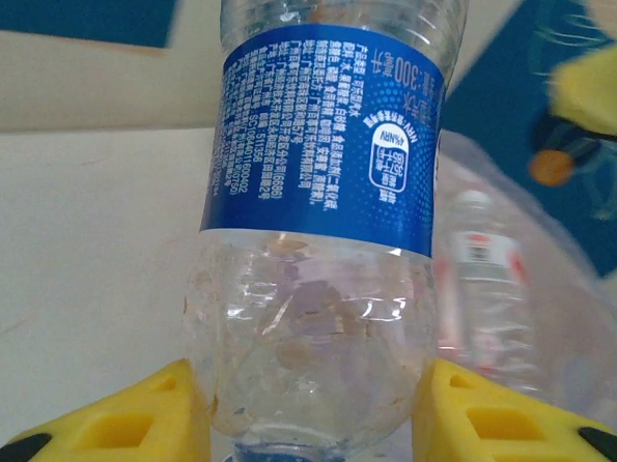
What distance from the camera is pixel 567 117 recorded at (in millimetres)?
261

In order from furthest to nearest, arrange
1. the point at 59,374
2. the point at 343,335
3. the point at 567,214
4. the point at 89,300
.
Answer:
the point at 567,214, the point at 89,300, the point at 59,374, the point at 343,335

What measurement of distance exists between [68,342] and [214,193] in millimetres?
403

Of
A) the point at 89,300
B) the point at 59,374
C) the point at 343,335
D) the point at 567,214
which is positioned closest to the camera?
the point at 343,335

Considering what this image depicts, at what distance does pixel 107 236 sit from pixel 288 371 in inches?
19.73

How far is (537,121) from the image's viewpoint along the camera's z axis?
2.253 feet

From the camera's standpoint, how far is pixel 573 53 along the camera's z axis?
635 mm

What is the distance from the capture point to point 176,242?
552mm

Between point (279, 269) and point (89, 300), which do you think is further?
point (89, 300)

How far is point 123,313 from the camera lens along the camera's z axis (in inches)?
17.79

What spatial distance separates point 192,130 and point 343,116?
0.71m

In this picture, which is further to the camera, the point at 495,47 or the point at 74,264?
the point at 495,47

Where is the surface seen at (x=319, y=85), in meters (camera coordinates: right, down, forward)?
(0.002, -0.028, 0.080)

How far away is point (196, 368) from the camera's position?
0.260 feet

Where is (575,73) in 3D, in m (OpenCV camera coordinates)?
(0.162, -0.096, 0.247)

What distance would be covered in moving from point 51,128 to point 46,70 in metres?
0.10

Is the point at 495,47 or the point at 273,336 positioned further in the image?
the point at 495,47

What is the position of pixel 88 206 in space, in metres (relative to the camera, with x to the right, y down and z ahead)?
(-0.286, -0.032, 0.526)

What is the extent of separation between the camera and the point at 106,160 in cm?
59.4

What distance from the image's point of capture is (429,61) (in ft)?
0.29

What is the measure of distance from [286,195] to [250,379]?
3.5 centimetres

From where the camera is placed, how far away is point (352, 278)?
0.07 meters

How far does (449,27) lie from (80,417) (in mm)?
107
